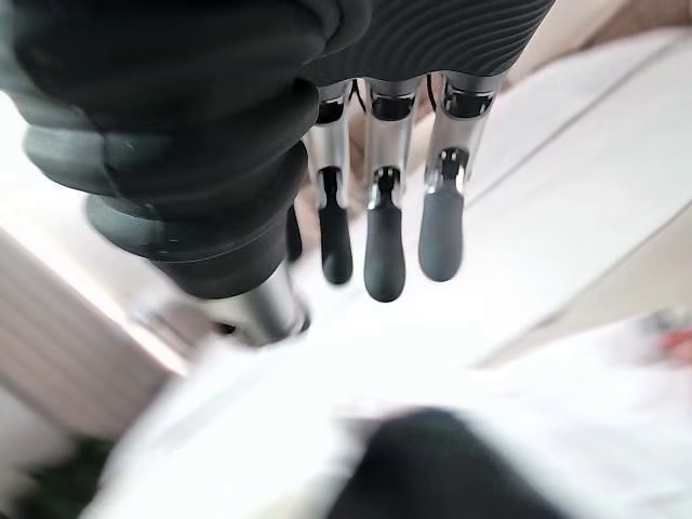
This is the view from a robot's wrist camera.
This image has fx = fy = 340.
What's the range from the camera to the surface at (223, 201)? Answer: 6.6cm.
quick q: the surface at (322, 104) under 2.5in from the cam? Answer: No.
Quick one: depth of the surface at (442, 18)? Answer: 7.2cm.
